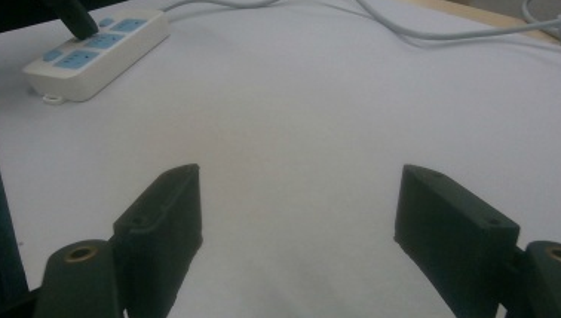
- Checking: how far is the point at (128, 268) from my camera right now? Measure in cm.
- That's 7.0 cm.
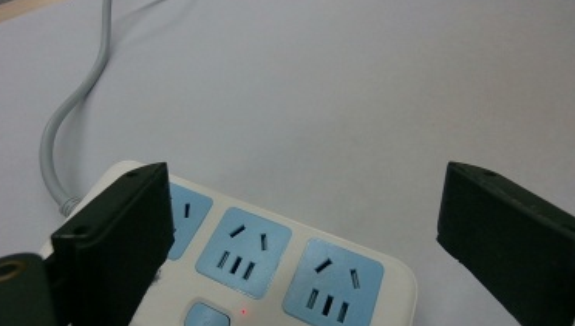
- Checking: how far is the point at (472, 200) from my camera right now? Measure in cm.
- That's 8.4 cm.
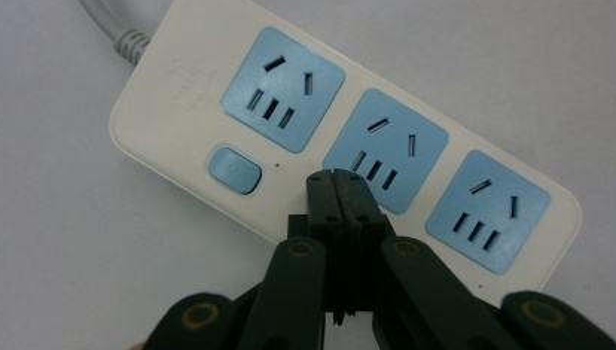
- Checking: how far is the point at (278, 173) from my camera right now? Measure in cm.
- That's 11.9 cm.
